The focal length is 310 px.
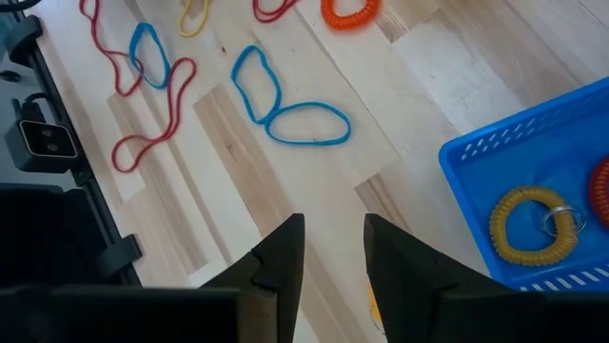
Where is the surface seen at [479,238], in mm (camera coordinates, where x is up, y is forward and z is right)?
(-35, 167, 95)

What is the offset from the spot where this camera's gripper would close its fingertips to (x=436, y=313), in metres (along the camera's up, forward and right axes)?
(-0.008, -0.050, 0.014)

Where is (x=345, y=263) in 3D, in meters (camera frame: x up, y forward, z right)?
(-0.071, 0.245, 0.032)

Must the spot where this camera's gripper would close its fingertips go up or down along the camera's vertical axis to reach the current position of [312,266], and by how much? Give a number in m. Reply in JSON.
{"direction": "down", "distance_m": 0.058}

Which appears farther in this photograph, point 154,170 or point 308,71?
point 154,170

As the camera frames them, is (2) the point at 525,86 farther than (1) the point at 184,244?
No

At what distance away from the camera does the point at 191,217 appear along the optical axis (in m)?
0.293

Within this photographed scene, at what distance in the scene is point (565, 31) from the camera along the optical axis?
0.209m

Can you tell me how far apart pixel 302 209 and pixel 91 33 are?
1.043ft

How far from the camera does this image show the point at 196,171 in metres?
0.295

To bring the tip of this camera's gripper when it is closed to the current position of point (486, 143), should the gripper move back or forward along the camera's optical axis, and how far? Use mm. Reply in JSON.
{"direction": "forward", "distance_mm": 79}

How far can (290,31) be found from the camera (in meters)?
0.273

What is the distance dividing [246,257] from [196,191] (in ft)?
0.788

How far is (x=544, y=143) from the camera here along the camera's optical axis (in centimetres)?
20.6

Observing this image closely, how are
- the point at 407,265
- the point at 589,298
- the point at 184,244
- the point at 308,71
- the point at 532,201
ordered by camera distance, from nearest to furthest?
the point at 589,298
the point at 407,265
the point at 532,201
the point at 308,71
the point at 184,244

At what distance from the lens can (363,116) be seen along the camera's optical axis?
0.814 feet

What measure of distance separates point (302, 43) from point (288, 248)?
233mm

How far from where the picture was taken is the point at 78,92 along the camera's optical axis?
351 mm

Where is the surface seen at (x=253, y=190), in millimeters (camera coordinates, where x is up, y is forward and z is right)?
(-15, 274, -46)

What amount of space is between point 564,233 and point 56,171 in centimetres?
44.3

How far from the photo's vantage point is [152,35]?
319mm

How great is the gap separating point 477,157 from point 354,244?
0.109 metres

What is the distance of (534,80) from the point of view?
0.213 m

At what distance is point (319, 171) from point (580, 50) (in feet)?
0.647

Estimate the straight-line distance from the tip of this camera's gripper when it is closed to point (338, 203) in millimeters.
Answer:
142

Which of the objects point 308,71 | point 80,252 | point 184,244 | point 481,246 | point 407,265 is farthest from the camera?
point 80,252

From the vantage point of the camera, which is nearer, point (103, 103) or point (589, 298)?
point (589, 298)
